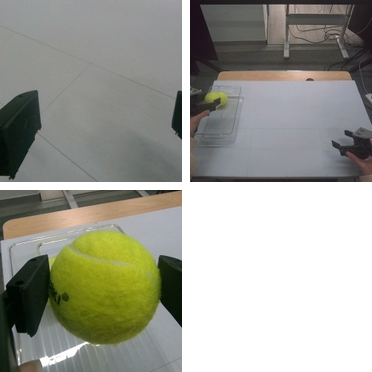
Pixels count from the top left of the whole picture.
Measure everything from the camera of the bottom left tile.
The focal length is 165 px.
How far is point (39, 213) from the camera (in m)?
1.518
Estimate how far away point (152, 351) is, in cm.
21.0
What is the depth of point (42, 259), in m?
0.097
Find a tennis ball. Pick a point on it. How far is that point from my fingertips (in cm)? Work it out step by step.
Where the fingertips would meet: at (99, 273), depth ≈ 10.8 cm
Tennis ball: at (106, 288), depth ≈ 6.6 cm
Forward = object depth − fingertip depth = 6.6 − 10.8 = -4.2 cm
Right of the fingertips ≈ 0.1 cm
Down from the fingertips ≈ 0.8 cm
Total distance = √(forward² + right² + down²) = √((-4.2)² + 0.1² + 0.8²) = 4.3 cm
